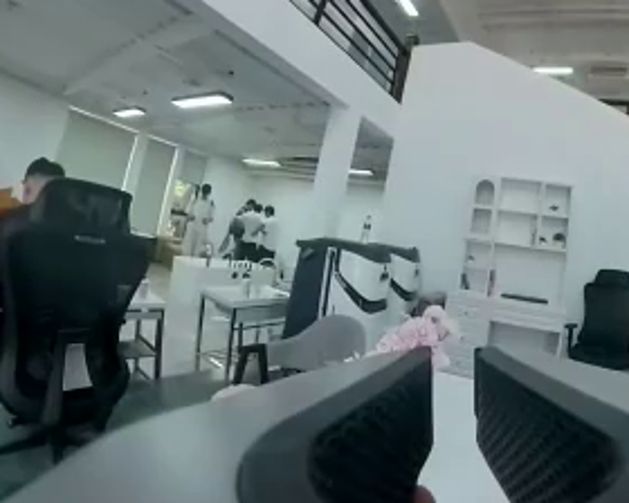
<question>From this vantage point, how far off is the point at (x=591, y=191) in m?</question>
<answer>Approximately 2.3 m.</answer>
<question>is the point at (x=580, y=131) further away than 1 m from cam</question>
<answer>Yes.</answer>
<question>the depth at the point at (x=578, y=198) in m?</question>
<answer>Around 2.3 m.</answer>
